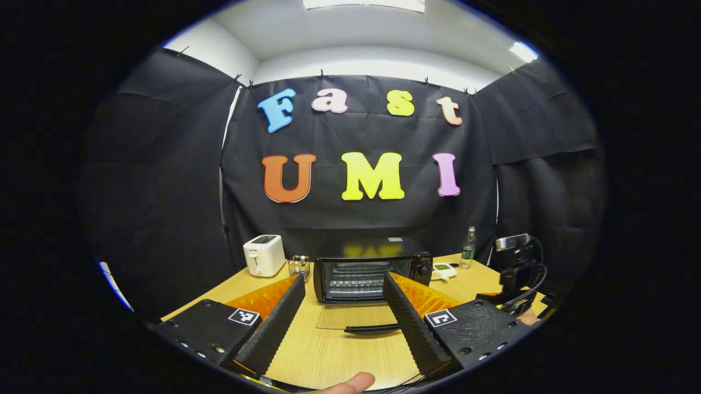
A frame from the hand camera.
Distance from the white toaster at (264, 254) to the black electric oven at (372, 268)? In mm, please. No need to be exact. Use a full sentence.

The actual distance between the black electric oven at (372, 268) and the white toaster at (264, 254) is close to 409 mm.

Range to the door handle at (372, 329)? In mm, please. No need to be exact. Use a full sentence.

Along the camera's viewing axis, the door handle at (372, 329) is 310 mm out.

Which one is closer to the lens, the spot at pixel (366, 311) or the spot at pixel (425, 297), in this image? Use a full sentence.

Comparing how far the spot at pixel (366, 311) and the spot at pixel (425, 297) are from the camera, the nearer is the spot at pixel (425, 297).

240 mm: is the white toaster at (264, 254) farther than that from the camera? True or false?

true

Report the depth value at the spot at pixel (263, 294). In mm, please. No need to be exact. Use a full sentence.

The spot at pixel (263, 294) appears at a camera distance of 94 mm.

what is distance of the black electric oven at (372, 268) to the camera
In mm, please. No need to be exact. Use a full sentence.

The image puts the black electric oven at (372, 268) at a depth of 615 mm.

